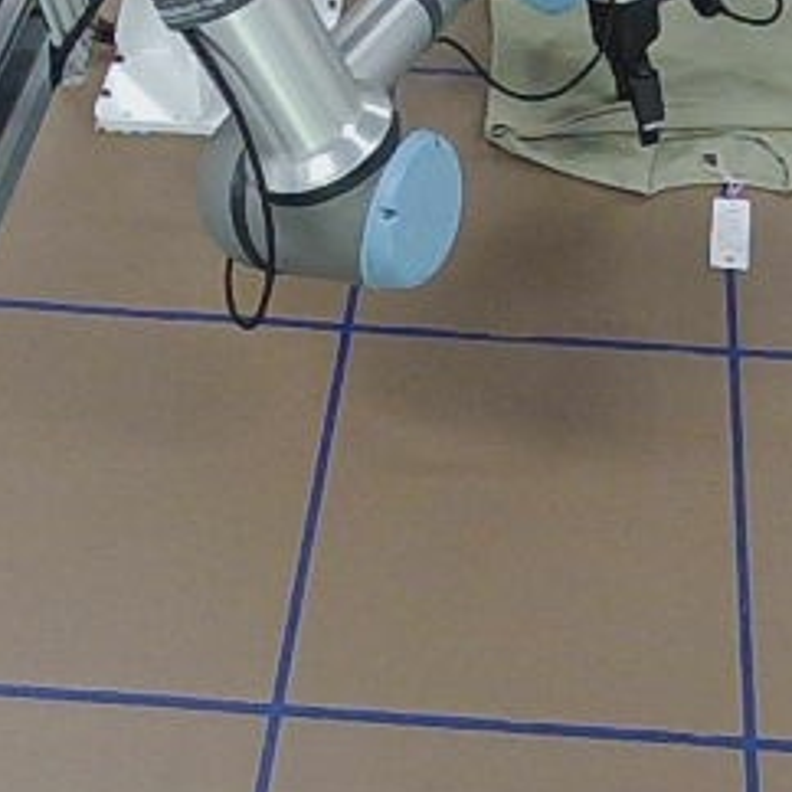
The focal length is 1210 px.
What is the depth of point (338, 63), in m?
0.81
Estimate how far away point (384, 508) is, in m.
1.13
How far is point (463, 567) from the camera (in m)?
1.10
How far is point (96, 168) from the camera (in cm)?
138.2
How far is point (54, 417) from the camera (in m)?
1.19
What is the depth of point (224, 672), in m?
1.04
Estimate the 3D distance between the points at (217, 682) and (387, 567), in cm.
17.6
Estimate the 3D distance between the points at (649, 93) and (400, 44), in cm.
31.8
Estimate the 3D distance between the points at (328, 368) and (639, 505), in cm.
34.3
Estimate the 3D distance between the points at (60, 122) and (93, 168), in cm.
8.7
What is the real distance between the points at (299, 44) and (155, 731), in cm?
58.4
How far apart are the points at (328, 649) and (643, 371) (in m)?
0.41
